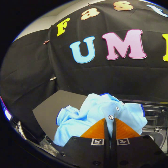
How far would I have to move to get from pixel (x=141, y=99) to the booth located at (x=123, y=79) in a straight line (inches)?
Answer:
13.6 in
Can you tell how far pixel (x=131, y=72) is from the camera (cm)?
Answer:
58.0 cm
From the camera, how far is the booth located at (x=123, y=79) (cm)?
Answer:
66.9 cm
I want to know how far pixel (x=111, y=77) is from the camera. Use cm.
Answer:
73.6 cm
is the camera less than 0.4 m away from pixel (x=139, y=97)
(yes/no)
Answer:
No
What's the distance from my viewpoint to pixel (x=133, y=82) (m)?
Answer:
0.616 m
